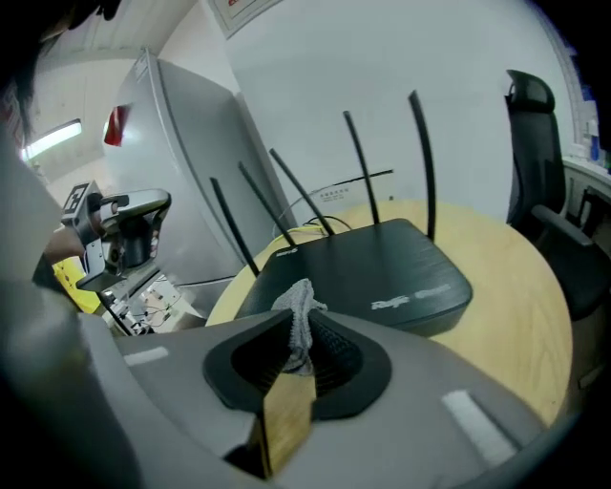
Looking at this photo, is the point at 387,213 farther from the camera than the point at 347,297? (Y/N)
Y
How far off is the point at 387,213 from the grey cloth at pixel 298,301?
317 millimetres
Tell me the distance from the camera to the point at 206,121.
350 millimetres
How far is the point at 423,259 from where the picture was taken?
116 millimetres
Pick the nearer of the point at 427,264 and the point at 205,196.
the point at 427,264
How far away from the viewer does the grey cloth at pixel 298,301 sit?
106 millimetres
The point at 347,297 to the point at 423,259, how far?
84 millimetres
What's the depth of the point at 296,113 in this frame?
362 millimetres
